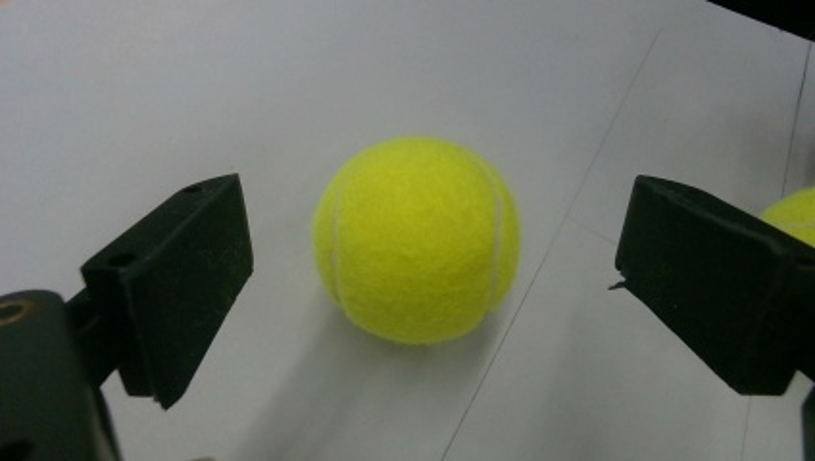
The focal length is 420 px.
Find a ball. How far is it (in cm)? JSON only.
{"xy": [416, 239], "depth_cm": 10.5}
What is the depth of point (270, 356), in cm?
14.2
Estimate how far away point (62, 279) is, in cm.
14.5
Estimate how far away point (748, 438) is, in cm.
15.0
